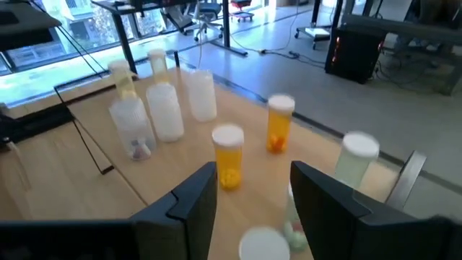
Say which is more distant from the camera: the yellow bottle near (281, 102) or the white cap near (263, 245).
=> the yellow bottle
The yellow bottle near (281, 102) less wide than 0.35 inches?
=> no
